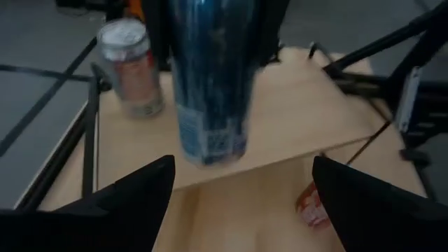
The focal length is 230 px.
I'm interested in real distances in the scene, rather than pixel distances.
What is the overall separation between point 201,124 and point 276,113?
0.247 m

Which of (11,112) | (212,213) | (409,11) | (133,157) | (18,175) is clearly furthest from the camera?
(409,11)

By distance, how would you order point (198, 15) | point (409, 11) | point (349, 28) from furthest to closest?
point (409, 11)
point (349, 28)
point (198, 15)

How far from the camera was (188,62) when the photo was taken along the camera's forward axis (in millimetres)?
116

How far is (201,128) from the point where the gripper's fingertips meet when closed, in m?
0.043

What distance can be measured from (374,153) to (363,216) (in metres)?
0.518

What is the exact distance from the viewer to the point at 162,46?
11.5cm

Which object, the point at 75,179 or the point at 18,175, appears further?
the point at 18,175

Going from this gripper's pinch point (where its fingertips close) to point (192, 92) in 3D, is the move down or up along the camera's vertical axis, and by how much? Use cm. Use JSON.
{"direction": "up", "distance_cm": 3.9}

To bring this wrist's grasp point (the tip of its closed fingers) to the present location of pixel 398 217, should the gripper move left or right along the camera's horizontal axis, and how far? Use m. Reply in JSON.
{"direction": "right", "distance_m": 0.037}

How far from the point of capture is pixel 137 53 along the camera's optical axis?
0.251m

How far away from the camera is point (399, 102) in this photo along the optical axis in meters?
0.564

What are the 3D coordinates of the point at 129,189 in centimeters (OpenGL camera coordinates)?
(-3.0, -1.9, -6.9)

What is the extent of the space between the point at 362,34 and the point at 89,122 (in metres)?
2.890

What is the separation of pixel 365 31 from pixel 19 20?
369.4 centimetres

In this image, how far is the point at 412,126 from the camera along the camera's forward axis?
663 mm

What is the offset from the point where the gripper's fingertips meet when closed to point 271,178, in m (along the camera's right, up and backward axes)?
(0.081, -0.082, -0.343)

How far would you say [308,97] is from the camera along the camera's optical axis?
0.391 meters

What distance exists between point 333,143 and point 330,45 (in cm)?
227.7

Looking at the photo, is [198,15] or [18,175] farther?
[18,175]

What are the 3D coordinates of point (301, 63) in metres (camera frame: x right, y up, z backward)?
(0.151, 0.129, -0.449)

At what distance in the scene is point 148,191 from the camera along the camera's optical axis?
77 mm

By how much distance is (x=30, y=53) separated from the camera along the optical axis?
6.747 feet

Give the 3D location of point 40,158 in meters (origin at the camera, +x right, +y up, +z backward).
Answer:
(-1.142, -0.188, -1.389)

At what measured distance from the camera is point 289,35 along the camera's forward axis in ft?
7.627

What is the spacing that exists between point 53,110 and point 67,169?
1.557 m

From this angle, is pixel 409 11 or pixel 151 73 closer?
pixel 151 73
